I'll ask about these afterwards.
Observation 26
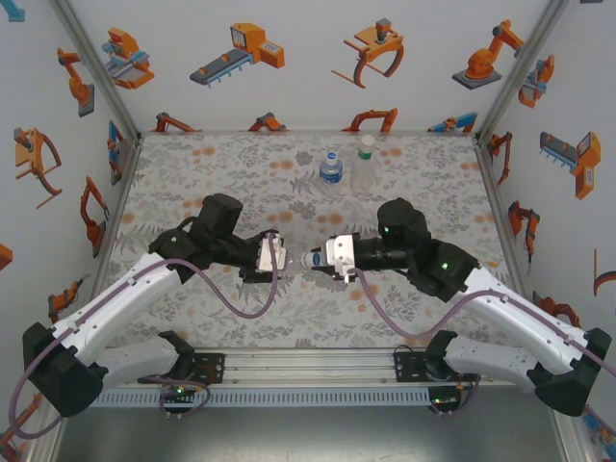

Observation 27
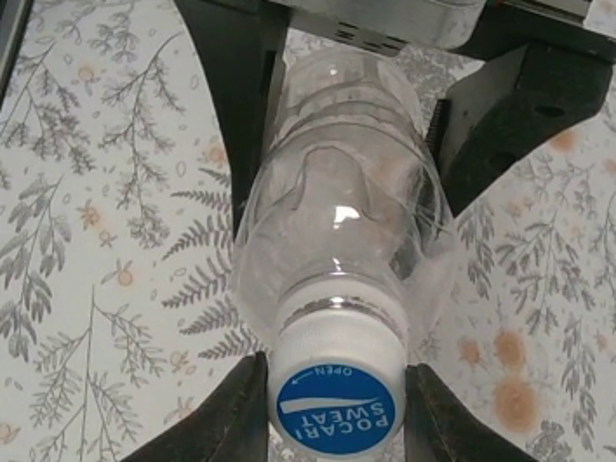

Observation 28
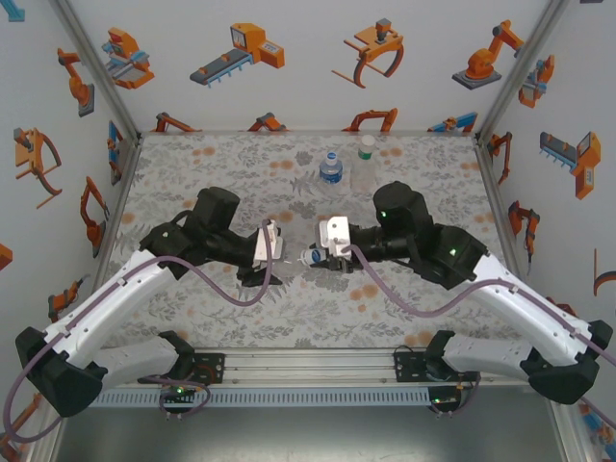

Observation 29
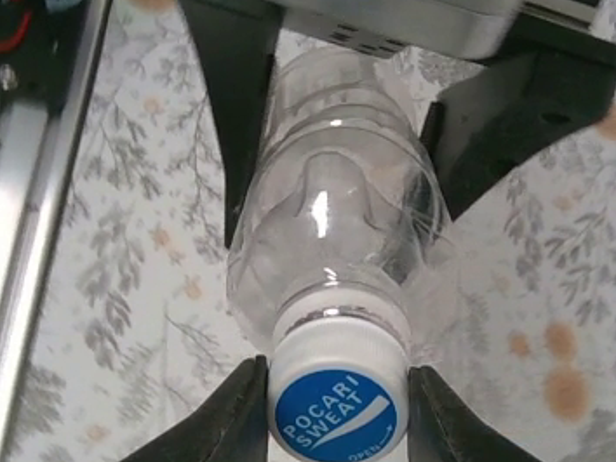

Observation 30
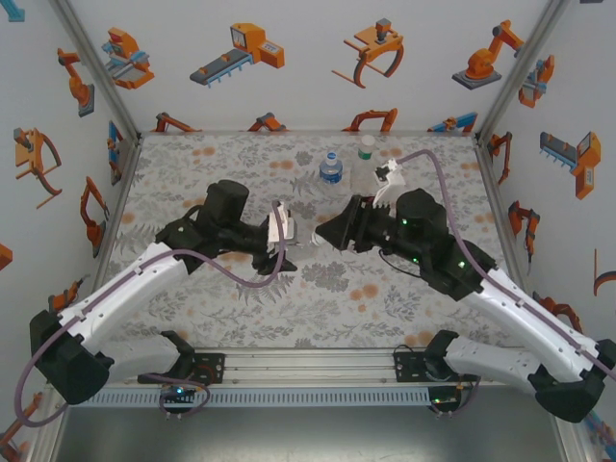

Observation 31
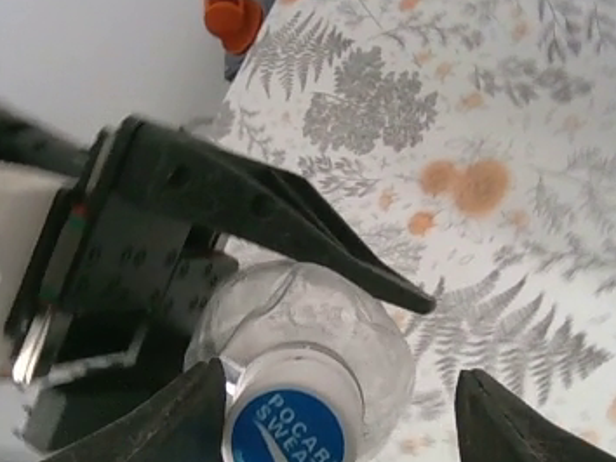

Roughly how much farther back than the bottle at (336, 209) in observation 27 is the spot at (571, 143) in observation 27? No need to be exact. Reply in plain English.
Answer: 18 inches more distance.
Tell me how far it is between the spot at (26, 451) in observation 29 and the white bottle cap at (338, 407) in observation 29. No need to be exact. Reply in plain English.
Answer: Just about 13 inches.
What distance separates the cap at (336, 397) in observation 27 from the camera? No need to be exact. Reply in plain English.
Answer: Approximately 5 inches.
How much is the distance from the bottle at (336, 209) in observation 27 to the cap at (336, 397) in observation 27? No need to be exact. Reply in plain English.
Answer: Close to 2 inches.
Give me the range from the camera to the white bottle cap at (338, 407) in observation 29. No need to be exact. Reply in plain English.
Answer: About 5 inches.
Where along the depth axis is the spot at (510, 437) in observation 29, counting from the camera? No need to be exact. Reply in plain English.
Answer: Depth: 19 inches.
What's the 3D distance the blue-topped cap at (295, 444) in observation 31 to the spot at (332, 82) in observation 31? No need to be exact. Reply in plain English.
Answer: Looks like 22 inches.
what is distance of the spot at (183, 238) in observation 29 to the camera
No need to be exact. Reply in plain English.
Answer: I'd say 18 inches.
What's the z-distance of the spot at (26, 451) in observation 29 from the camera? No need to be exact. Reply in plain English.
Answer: I'd say 16 inches.
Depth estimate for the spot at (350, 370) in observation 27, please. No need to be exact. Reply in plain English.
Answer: The camera is 5 inches from the spot at (350, 370) in observation 27.
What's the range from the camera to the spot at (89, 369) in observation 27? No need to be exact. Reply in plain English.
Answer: Looks like 15 inches.
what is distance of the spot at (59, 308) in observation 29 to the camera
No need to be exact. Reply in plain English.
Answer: I'd say 17 inches.
